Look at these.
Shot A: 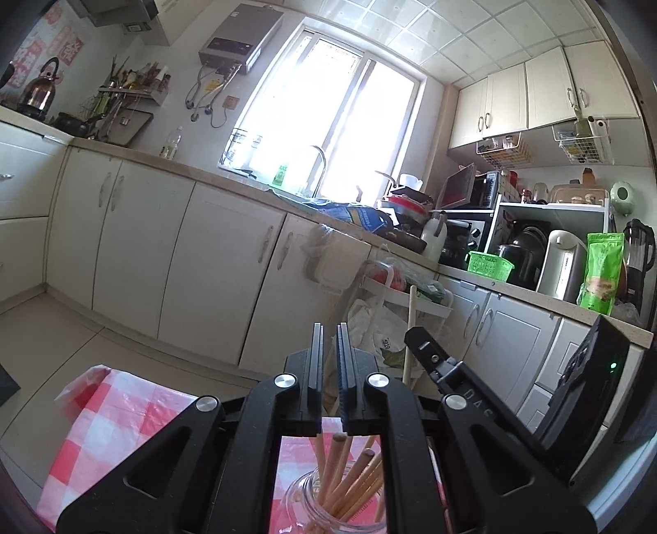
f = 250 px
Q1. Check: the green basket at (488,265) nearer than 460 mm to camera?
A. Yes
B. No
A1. B

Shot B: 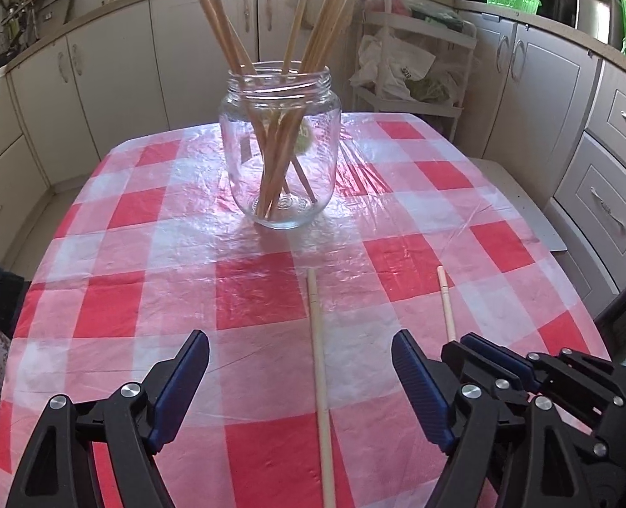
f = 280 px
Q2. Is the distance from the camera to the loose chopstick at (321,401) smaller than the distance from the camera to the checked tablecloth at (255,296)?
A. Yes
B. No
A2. A

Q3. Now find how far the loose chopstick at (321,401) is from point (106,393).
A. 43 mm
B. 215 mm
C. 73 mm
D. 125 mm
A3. D

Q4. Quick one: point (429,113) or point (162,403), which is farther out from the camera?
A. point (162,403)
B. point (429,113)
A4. B

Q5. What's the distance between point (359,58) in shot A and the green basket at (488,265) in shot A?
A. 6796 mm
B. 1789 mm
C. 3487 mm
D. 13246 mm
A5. B

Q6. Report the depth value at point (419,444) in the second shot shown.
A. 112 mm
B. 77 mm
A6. A

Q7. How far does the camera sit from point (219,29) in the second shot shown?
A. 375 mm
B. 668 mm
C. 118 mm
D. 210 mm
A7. C

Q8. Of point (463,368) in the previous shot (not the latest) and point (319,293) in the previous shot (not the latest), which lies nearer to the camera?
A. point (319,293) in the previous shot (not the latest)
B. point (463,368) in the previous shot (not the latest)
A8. B

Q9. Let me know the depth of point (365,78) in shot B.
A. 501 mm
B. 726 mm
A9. B

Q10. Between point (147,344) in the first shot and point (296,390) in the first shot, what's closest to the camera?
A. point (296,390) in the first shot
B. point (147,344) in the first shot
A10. A

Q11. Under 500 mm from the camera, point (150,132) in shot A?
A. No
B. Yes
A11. A

